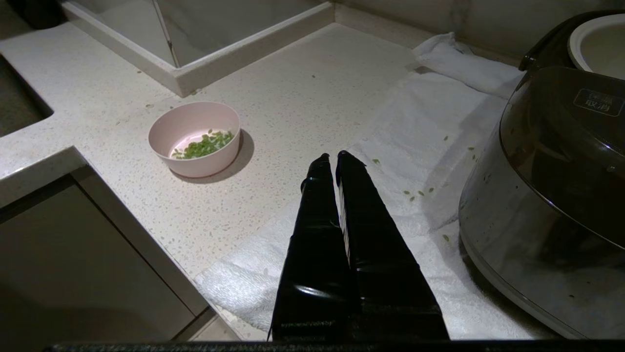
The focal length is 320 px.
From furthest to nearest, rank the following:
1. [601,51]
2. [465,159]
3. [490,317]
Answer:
[465,159] → [601,51] → [490,317]

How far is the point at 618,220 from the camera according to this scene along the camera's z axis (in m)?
0.162

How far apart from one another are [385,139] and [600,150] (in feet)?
0.983

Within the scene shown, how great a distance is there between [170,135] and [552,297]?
459mm

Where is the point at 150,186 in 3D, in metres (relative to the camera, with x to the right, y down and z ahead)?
(-0.210, 0.010, 0.409)

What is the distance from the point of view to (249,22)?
58.0 centimetres

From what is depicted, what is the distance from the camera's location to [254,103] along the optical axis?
52.6 cm

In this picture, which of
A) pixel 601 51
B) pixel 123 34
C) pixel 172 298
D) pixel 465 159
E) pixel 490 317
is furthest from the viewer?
pixel 172 298

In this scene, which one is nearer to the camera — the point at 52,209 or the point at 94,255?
the point at 52,209

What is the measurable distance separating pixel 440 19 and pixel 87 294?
893 mm

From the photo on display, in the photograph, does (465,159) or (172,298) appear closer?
(465,159)

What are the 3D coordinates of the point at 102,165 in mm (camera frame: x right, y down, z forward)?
(-290, -18, 435)

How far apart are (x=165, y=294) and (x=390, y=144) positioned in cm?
73.2

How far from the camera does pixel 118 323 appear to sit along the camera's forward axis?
2.495ft

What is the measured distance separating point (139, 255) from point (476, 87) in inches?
29.60

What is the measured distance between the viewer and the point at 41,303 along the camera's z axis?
0.577m

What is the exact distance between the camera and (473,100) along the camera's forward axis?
494 mm

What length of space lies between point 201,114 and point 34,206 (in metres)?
0.297

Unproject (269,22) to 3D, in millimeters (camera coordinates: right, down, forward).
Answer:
(-82, -308, 616)

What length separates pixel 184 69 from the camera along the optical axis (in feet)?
1.715

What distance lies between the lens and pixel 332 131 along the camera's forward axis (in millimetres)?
473

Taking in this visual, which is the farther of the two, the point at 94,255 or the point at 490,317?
the point at 94,255

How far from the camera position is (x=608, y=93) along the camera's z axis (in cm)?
18.0
